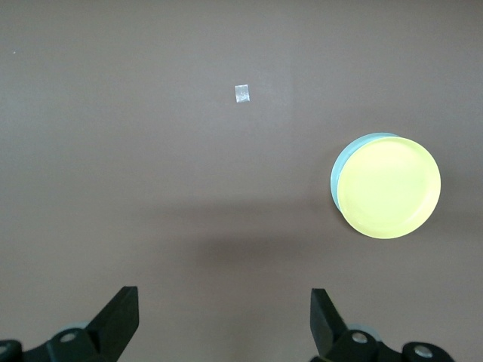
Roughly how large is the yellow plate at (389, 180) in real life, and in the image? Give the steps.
Actual size ≈ 18.2 cm
Edges: (351, 225), (426, 150)
Size in pixels = √((426 - 351)² + (225 - 150)²) = 106 px
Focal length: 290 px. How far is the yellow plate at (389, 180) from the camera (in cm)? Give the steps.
Distance from the camera = focal length × actual size / size in pixels = 290 × 18.2 / 106 = 49.8 cm
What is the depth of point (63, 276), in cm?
58.7
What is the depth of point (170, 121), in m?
0.53
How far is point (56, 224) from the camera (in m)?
0.57
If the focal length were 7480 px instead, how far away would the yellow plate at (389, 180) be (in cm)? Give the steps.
Distance from the camera = focal length × actual size / size in pixels = 7480 × 18.2 / 106 = 1284.3 cm
